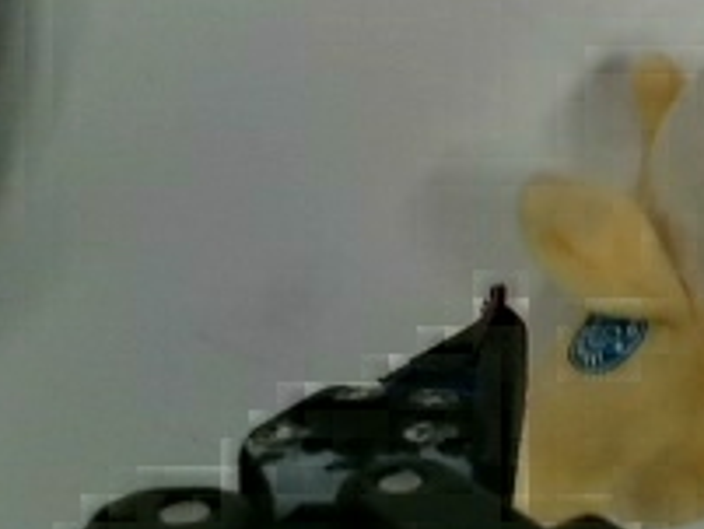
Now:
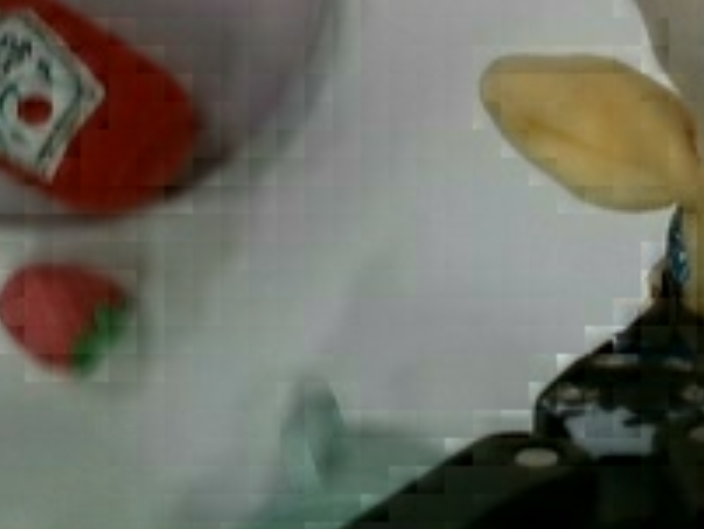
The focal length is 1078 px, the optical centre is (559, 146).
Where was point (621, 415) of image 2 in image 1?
on the gripper
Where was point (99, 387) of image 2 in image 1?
out of view
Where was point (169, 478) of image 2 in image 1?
out of view
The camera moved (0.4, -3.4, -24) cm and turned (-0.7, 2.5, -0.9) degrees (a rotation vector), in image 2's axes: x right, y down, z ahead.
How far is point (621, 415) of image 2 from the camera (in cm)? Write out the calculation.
In image 1: it moves with the camera, so can't triangulate
Depth ~ 12.3 cm
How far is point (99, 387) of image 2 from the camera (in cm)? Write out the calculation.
In image 1: out of view, so can't triangulate
Depth ~ 46.0 cm
